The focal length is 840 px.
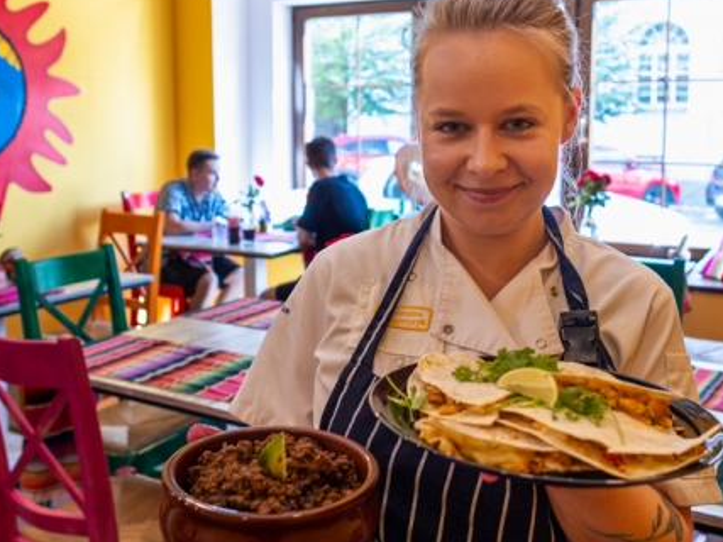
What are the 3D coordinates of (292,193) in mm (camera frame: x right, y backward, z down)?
(-496, -6349, -572)

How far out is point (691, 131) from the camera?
468 cm

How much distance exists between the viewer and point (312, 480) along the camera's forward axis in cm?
87

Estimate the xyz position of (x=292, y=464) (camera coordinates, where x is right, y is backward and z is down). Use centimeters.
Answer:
(-7, -88, 20)

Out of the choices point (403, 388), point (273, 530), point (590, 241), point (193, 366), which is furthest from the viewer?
point (193, 366)

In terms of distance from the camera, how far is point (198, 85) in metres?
6.02

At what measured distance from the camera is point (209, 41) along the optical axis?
5929 millimetres

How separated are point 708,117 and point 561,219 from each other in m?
3.95

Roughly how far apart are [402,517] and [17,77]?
467 centimetres

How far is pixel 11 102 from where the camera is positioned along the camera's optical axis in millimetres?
4984

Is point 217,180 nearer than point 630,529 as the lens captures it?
No

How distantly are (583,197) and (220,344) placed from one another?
2287 millimetres

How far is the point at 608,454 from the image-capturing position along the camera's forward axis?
0.73 meters

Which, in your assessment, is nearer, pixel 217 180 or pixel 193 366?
pixel 193 366

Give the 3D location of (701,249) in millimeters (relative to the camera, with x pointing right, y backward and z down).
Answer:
(1976, -4690, -122)

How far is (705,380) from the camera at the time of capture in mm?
2129

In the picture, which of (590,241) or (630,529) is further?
(590,241)

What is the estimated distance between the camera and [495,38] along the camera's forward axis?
97 cm

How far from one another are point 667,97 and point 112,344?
3.54 metres

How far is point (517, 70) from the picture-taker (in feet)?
3.14

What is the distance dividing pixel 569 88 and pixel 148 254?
354cm

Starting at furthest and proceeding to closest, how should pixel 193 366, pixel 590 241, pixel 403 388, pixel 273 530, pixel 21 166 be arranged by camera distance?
1. pixel 21 166
2. pixel 193 366
3. pixel 590 241
4. pixel 403 388
5. pixel 273 530

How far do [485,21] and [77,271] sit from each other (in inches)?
97.2
